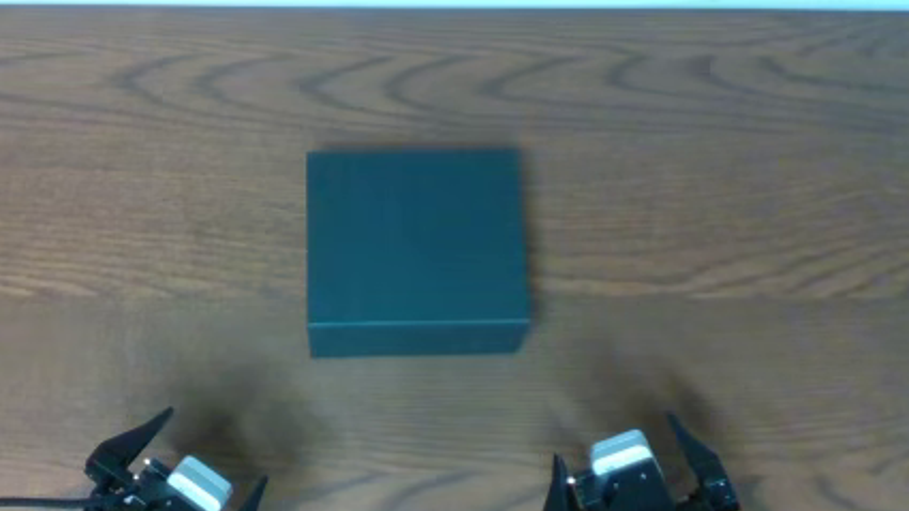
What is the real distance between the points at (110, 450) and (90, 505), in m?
0.047
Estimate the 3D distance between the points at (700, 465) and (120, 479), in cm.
42.7
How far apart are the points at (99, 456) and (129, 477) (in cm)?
2.6
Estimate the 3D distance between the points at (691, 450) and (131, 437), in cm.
42.4
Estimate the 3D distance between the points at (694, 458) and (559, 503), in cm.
10.8
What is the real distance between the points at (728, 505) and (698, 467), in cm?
5.9
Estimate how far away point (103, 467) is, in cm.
70.8
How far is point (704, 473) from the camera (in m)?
0.736
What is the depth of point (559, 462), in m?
0.814
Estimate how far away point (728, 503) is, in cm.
76.1
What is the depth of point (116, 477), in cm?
69.9
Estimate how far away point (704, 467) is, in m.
0.730
